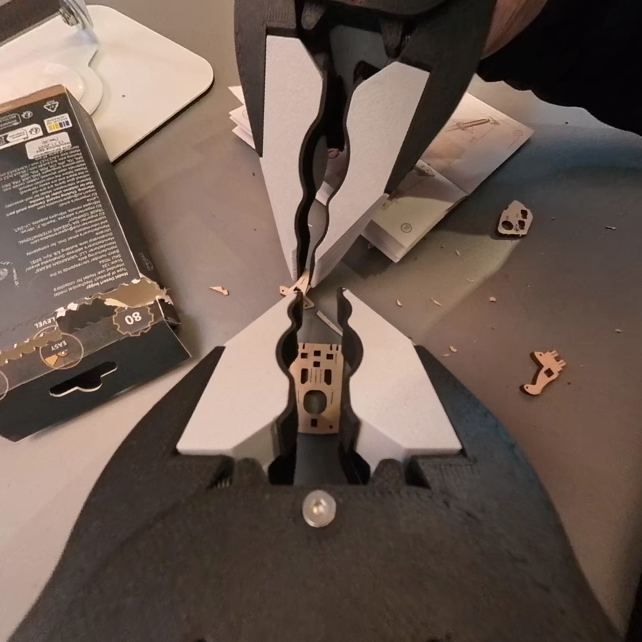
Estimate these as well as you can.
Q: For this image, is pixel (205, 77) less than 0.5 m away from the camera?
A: yep
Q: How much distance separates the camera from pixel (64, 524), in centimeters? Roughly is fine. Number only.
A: 13
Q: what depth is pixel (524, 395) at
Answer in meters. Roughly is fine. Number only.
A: 0.15
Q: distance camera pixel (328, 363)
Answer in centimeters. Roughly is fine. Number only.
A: 16
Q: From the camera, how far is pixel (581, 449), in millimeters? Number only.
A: 146
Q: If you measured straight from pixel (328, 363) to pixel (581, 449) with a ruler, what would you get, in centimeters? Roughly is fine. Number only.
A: 14
